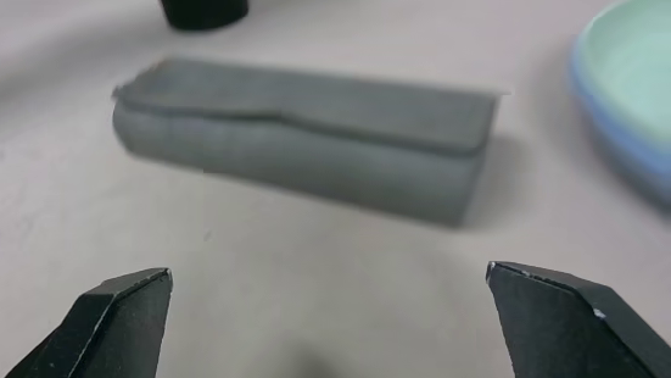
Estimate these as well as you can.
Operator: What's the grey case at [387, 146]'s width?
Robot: 4.5 centimetres
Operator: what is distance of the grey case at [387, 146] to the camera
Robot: 15.9 centimetres
